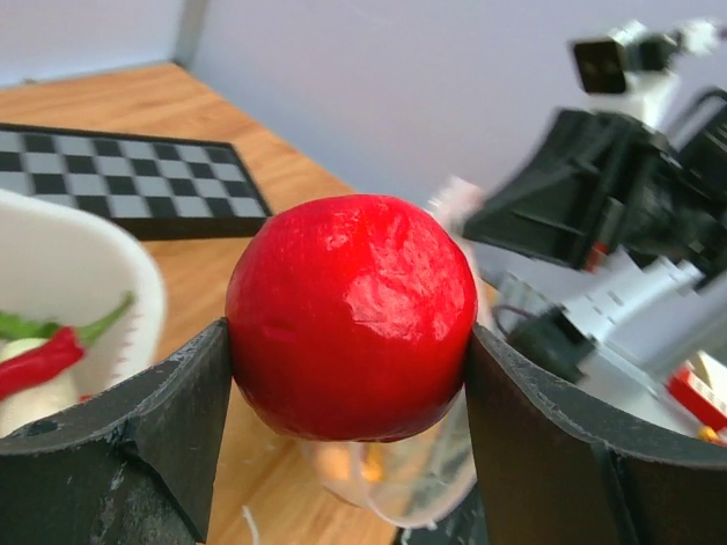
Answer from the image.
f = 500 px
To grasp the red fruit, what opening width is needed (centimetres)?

6.6 cm wide.

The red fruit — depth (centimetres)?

It's roughly 11.8 cm from the lens.

